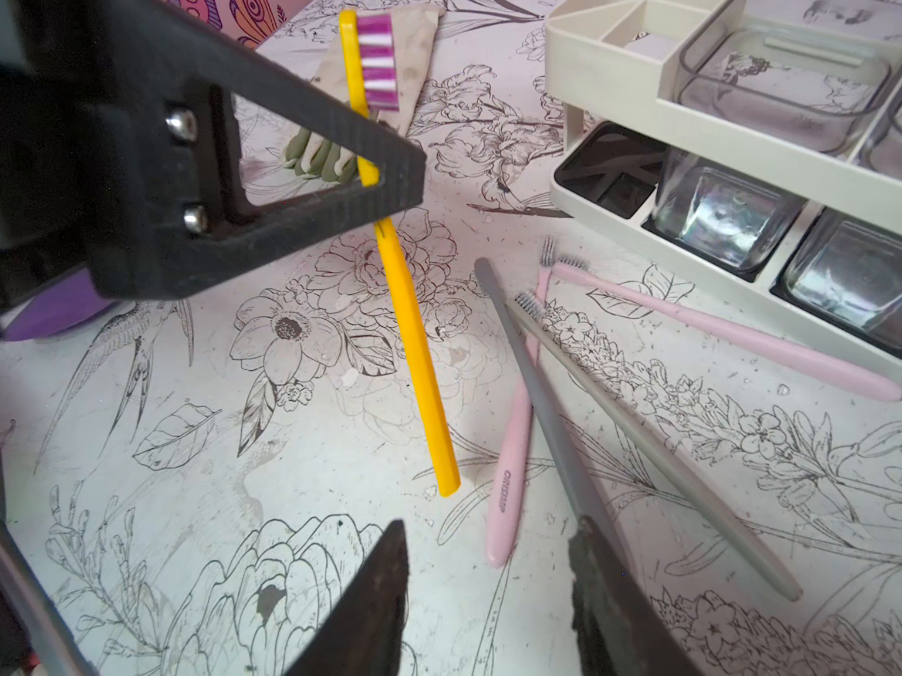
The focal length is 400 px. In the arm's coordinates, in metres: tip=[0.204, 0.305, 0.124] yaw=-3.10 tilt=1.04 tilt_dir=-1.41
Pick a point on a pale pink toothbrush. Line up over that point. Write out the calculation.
Pale pink toothbrush: at (504, 508)
Where the gripper would land: (536, 564)
Gap right in the picture ≈ -0.014 m
Gap up in the picture ≈ 0.022 m
Picture right, in the arm's axes = (cos(yaw), sin(yaw)) = (cos(-3.10), sin(-3.10)) = (-0.999, -0.042)
Picture up, in the arm's axes = (-sin(yaw), cos(yaw)) = (0.042, -0.999)
Move = gap right × picture right + gap up × picture up = -0.014 × (-0.999, -0.042) + 0.022 × (0.042, -0.999) = (0.015, -0.021) m
Goal = tip + move = (0.204, 0.305) + (0.015, -0.021) = (0.219, 0.284) m
Distance to move = √(0.015² + (-0.021)²) = 0.026 m
Already lined up (within 0.02 m)? 0.026 ≥ 0.02, so no
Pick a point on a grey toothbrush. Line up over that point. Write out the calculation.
Grey toothbrush: at (524, 307)
Where the gripper would land: (536, 564)
Gap right in the picture ≈ 0.000 m
Gap up in the picture ≈ 0.133 m
Picture right, in the arm's axes = (cos(yaw), sin(yaw)) = (cos(-3.10), sin(-3.10)) = (-0.999, -0.042)
Picture up, in the arm's axes = (-sin(yaw), cos(yaw)) = (0.042, -0.999)
Move = gap right × picture right + gap up × picture up = 0.000 × (-0.999, -0.042) + 0.133 × (0.042, -0.999) = (0.006, -0.133) m
Goal = tip + move = (0.204, 0.305) + (0.006, -0.133) = (0.210, 0.172) m
Distance to move = √(0.006² + (-0.133)²) = 0.133 m
Already lined up (within 0.02 m)? 0.133 ≥ 0.02, so no
